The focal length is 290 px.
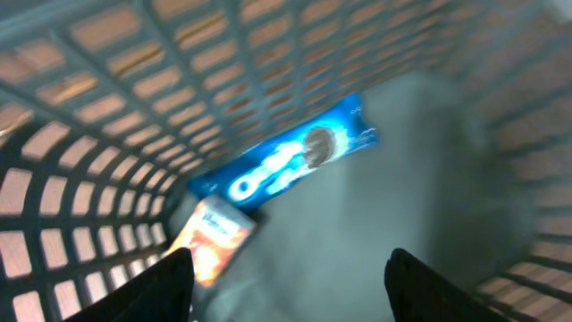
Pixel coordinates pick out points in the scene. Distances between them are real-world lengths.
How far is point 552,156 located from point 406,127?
0.130m

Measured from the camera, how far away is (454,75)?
1.047 ft

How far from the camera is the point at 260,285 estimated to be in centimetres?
29.8

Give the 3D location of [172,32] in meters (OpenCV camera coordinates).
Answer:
(-0.060, -0.067, 0.150)

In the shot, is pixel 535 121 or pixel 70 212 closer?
pixel 70 212

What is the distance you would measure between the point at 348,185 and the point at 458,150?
0.129 m

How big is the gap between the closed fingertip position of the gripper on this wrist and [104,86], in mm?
141

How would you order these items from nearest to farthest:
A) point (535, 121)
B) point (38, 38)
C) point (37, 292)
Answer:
point (38, 38), point (37, 292), point (535, 121)

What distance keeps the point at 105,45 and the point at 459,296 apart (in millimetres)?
170

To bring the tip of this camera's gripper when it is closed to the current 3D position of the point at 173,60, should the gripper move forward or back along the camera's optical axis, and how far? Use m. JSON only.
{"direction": "forward", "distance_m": 0.072}

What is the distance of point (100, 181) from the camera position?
0.214 metres

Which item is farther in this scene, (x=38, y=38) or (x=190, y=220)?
(x=190, y=220)

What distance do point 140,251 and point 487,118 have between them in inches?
14.43

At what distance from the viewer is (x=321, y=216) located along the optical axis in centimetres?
31.0

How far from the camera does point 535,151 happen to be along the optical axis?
0.273 meters

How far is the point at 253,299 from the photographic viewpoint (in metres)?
0.295

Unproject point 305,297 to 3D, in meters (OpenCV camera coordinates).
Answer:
(0.017, 0.139, 0.295)

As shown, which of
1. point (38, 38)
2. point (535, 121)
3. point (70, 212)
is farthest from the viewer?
point (535, 121)

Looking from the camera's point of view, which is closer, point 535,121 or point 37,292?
point 37,292

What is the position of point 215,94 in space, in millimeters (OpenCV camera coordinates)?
(-53, -49, 214)

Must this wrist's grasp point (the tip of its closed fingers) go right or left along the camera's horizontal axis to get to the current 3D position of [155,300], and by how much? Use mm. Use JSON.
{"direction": "left", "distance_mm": 33}

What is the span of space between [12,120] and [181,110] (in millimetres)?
92

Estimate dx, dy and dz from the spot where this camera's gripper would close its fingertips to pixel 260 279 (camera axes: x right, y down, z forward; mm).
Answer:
(-28, 89, 204)

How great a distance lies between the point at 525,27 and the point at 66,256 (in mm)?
380

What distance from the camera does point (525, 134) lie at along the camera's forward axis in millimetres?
276

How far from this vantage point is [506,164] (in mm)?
306

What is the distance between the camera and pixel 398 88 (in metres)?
0.335
